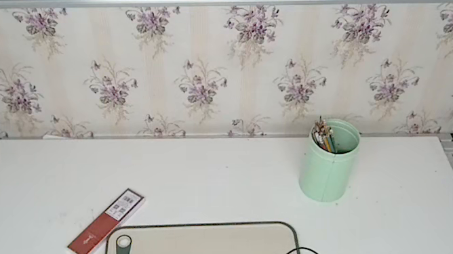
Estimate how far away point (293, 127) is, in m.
1.25
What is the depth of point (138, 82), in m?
1.16
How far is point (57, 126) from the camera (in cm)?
124.2
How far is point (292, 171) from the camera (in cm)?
116.8
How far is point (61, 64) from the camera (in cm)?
112.2
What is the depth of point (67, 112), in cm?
121.9
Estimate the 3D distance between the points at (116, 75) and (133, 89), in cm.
5.3
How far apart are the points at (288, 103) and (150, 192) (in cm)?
40.1
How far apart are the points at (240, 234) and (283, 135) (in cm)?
34.8
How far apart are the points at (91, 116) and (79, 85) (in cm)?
9.2
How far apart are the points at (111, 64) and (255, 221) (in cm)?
48.1
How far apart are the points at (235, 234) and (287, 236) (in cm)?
10.8
